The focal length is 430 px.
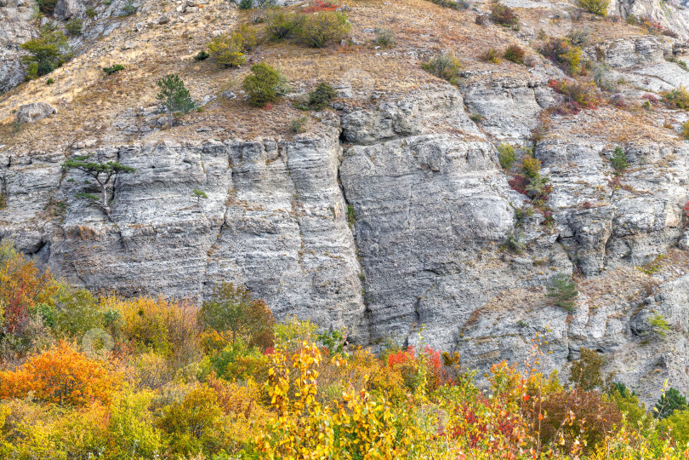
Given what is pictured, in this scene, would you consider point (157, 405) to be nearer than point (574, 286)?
Yes

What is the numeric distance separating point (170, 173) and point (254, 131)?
5667 millimetres

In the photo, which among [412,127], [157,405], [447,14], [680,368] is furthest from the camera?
[447,14]

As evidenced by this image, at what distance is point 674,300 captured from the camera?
22.7 meters

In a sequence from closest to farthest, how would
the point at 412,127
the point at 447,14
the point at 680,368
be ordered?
the point at 680,368, the point at 412,127, the point at 447,14

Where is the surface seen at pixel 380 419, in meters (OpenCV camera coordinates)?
(0.65, 3.40, 7.81)

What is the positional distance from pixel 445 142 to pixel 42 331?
22.5 meters

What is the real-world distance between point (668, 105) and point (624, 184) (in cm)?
1243

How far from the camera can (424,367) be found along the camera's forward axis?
8680mm

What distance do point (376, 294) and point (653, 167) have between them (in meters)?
18.6

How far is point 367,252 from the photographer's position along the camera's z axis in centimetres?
2512

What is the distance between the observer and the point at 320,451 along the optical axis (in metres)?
4.31

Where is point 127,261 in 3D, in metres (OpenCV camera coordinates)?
(-10.77, 1.58, 21.52)

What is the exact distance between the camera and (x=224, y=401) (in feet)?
37.3

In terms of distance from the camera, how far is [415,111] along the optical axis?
2823 centimetres

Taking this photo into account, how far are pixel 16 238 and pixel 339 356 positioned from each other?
23.4 meters

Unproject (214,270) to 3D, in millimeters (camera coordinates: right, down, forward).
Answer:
(-6523, 2032, 21828)

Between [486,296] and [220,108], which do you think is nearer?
[486,296]

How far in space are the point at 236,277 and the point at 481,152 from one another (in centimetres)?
1674

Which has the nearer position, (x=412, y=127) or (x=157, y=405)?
(x=157, y=405)

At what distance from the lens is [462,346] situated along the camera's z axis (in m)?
22.1

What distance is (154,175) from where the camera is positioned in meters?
23.7

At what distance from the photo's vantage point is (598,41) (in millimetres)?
39562
